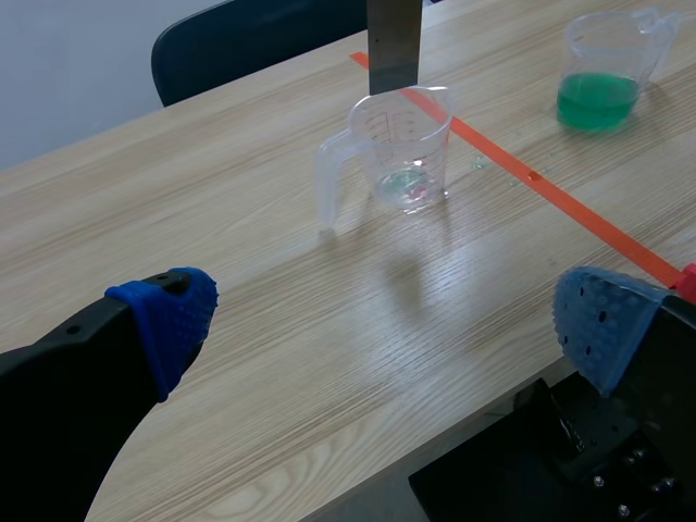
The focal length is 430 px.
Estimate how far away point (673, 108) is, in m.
0.454
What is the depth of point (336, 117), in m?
0.541
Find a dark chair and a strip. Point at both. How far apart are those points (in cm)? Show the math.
Dark chair: at (250, 38), depth ≈ 67.0 cm
Strip: at (394, 42), depth ≈ 28.9 cm
Offset across the image ≈ 28.3 cm
Depth offset = 67.0 - 28.9 = 38.1 cm
Distance = √(offset across the image² + depth offset²) = √(28.3² + 38.1²) = 47.5 cm
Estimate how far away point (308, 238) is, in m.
0.412
